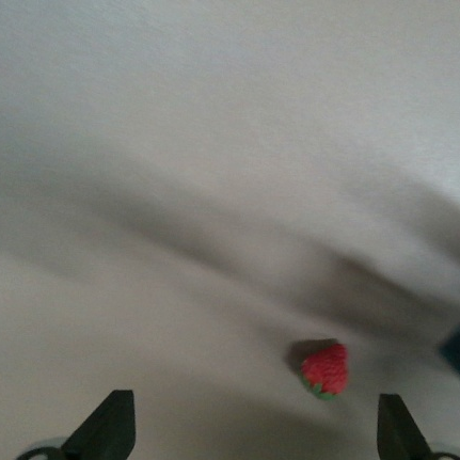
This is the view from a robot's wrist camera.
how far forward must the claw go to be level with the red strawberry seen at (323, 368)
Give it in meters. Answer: 0.106 m
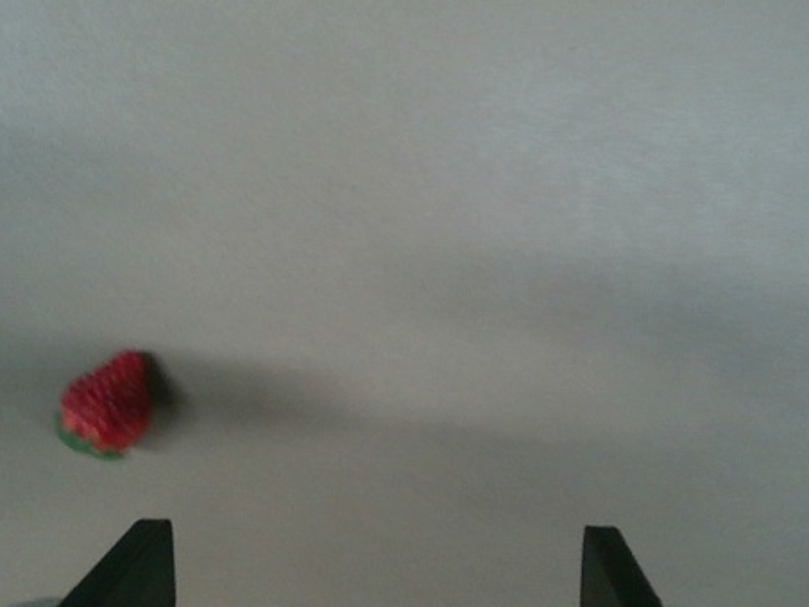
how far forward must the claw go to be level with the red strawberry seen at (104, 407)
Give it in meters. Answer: 0.072 m
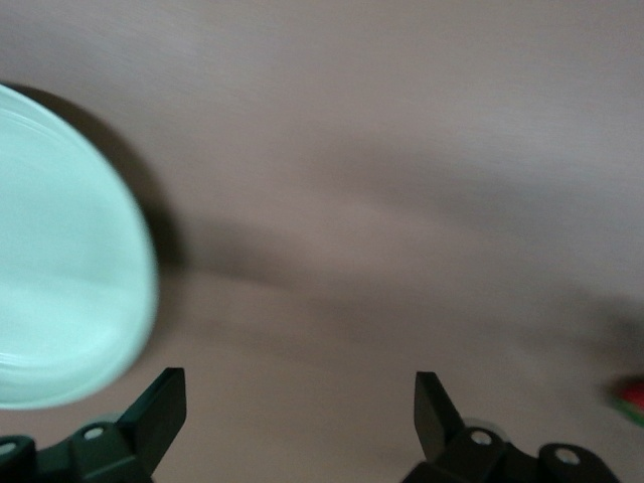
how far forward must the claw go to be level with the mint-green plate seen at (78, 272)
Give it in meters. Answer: 0.076 m
